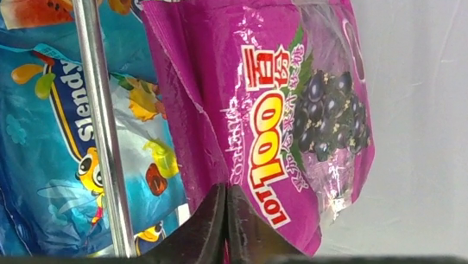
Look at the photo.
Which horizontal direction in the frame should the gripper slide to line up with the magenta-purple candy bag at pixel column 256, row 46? right
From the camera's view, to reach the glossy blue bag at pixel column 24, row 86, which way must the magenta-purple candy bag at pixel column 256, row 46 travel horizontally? left
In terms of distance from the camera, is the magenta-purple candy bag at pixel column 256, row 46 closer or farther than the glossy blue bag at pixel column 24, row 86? closer
